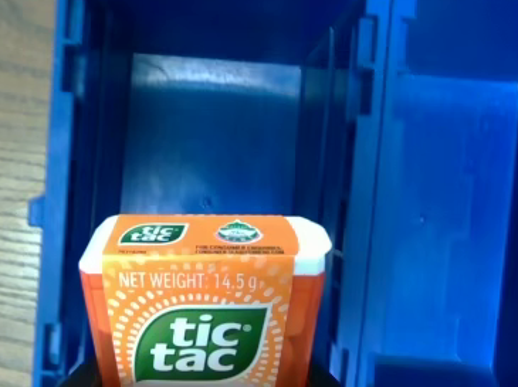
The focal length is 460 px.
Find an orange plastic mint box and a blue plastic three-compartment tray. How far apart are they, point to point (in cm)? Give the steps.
Orange plastic mint box: pixel (202, 284), depth: about 7.2 cm
Blue plastic three-compartment tray: pixel (423, 112), depth: about 21.1 cm
Gap across the image: about 11.9 cm
Depth gap = 21.1 - 7.2 = 13.9 cm
Distance = sqrt(gap across the image^2 + depth gap^2) = sqrt(11.9^2 + 13.9^2) = 18.3 cm
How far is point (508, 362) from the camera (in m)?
0.203
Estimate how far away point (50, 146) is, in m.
0.137
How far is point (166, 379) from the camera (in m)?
0.078
